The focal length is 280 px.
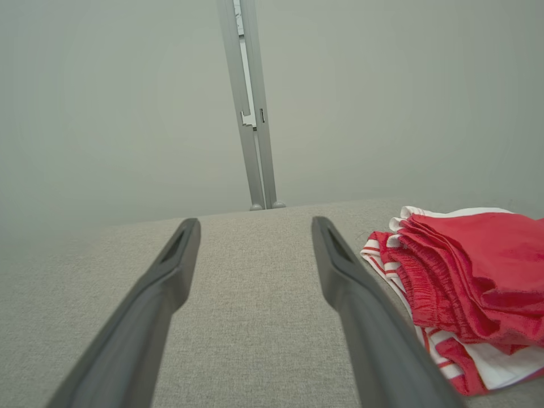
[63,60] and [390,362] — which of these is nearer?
[390,362]

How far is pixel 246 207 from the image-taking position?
814 millimetres

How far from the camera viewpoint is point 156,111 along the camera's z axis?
688 millimetres

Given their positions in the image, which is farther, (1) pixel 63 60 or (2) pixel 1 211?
(2) pixel 1 211

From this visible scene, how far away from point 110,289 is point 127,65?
55.7cm

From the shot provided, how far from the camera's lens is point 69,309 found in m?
0.313

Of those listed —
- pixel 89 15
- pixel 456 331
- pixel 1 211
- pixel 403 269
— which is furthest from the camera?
pixel 1 211

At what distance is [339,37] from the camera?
629 mm

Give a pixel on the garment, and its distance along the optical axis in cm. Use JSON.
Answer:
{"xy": [494, 283], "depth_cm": 19.2}

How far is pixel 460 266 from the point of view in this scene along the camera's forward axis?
0.221 meters

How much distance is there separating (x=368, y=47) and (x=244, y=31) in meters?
0.281

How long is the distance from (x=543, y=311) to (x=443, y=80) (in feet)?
2.074

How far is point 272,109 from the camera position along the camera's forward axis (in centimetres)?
69.8

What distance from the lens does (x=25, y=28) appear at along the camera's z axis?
585mm

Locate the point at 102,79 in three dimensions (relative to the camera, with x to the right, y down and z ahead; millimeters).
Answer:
(-421, -312, 647)

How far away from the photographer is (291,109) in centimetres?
69.9

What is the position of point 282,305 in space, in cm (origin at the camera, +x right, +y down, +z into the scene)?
(1.0, 10.4, 28.8)

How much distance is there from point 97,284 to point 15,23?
2.296 feet
